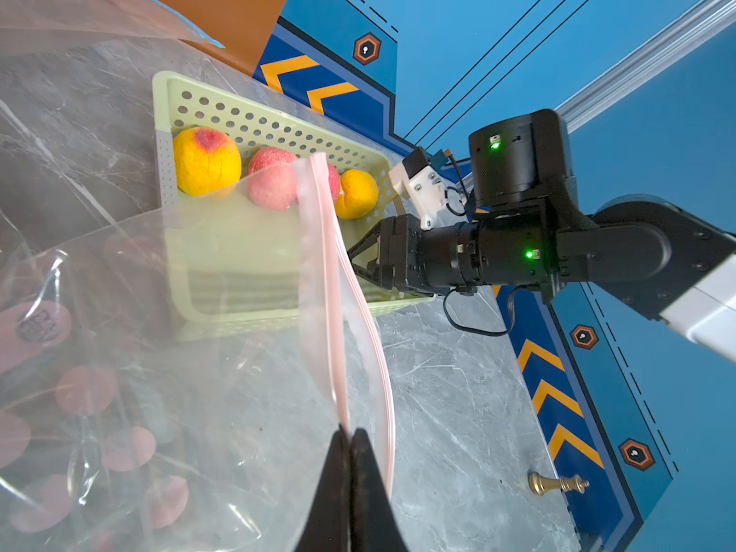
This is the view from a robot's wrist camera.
Prompt: Is point <491, 184> further away from the camera than point <497, 468>?
Response: No

Prompt: Is point <632, 185> further away from the camera than point <84, 130>?
Response: Yes

Prompt: What depth would a depth sensor at the camera report for point <426, 115>?
Response: About 622 millimetres

Prompt: From where this photo was taken, how far away is point <620, 104>?
Response: About 635 millimetres

